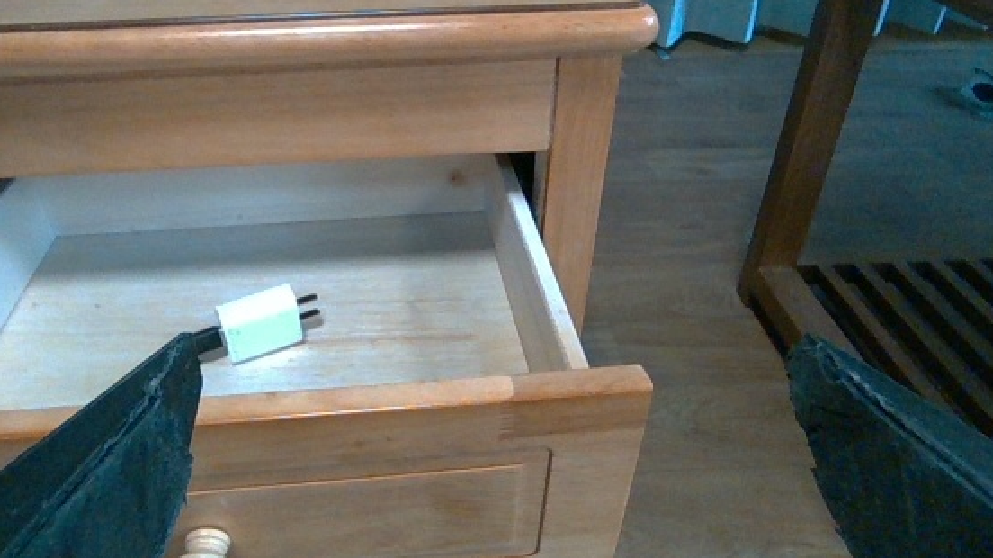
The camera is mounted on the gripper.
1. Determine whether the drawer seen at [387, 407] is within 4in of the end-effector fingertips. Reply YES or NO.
NO
